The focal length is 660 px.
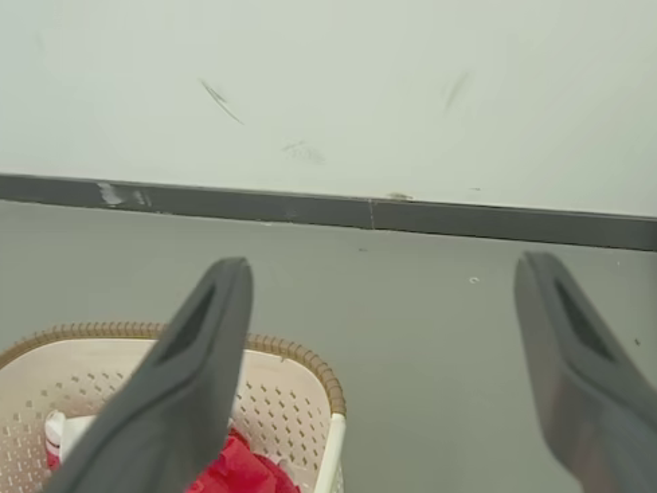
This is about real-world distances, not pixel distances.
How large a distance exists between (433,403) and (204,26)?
41.7cm

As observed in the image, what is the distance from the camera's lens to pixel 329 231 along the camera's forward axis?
779mm

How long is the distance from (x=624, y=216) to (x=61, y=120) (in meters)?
0.644

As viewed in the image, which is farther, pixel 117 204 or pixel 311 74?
pixel 117 204

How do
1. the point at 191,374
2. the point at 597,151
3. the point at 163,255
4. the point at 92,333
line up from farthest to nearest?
the point at 163,255 → the point at 597,151 → the point at 92,333 → the point at 191,374

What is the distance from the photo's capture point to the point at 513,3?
539 mm

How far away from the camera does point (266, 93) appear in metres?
0.678

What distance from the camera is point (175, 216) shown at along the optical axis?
843 millimetres

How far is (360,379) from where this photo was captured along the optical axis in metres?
0.624

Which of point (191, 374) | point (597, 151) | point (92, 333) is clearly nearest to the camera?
point (191, 374)

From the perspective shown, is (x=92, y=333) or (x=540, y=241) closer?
(x=92, y=333)

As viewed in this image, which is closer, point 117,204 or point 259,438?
point 259,438

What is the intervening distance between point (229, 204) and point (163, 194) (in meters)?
0.089

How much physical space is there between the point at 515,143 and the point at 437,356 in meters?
0.221

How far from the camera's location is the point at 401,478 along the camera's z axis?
0.546 meters

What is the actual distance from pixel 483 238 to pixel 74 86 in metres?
0.490

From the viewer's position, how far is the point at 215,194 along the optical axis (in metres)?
0.804

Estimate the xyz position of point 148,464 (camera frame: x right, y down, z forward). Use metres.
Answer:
(-0.019, 0.024, 0.072)

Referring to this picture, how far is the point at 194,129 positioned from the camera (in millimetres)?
742

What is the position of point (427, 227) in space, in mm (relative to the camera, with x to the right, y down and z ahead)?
(114, -22, 745)

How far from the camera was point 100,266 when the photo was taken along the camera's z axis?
31.21 inches

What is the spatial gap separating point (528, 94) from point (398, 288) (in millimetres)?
236

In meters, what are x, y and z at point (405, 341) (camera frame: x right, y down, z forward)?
(0.077, 0.094, 0.648)
